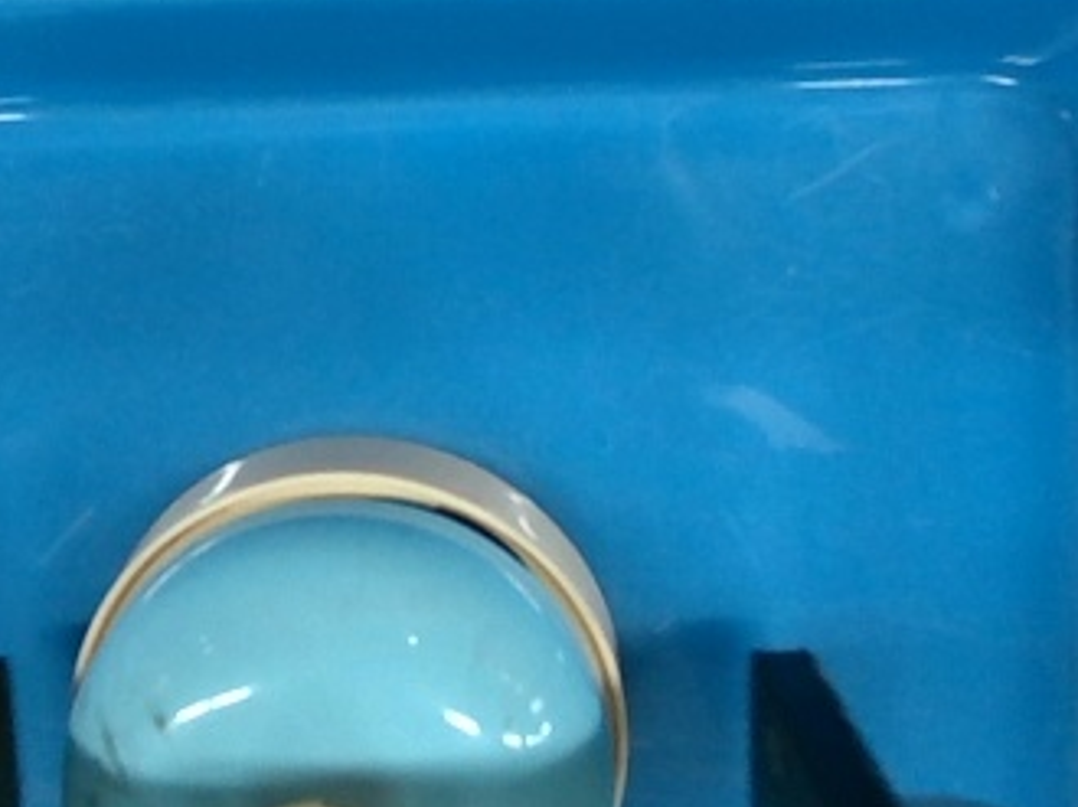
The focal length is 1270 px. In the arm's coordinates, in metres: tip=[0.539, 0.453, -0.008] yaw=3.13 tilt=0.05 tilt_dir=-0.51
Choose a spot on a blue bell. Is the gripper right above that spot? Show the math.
Blue bell: at (344, 710)
Spot straight below the gripper: (381, 677)
Gap right in the image ≈ 0.002 m
Gap up in the image ≈ 0.018 m, ignoring height (the point only appears below the landing spot because of the viewpoint)
Image right, in the arm's axes = (cos(yaw), sin(yaw)) = (cos(3.13), sin(3.13)) = (-1.000, 0.012)
Image up, in the arm's axes = (-sin(yaw), cos(yaw)) = (-0.012, -1.000)
Move = gap right · image right + gap up · image up = 0.002 · (-1.000, 0.012) + 0.018 · (-0.012, -1.000) = (-0.002, -0.018) m
Target = tip + move = (0.539, 0.453) + (-0.002, -0.018) = (0.537, 0.435) m
Length of the move = √((-0.002)² + (-0.018)²) = 0.018 m
Lined up (within 0.02 m)? 0.018 < 0.02, so yes
